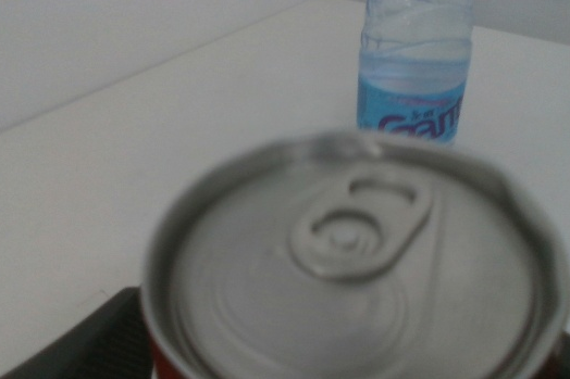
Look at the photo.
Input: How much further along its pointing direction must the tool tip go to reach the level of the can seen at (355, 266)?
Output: 4.5 inches
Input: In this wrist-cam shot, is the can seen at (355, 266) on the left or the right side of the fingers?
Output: Right
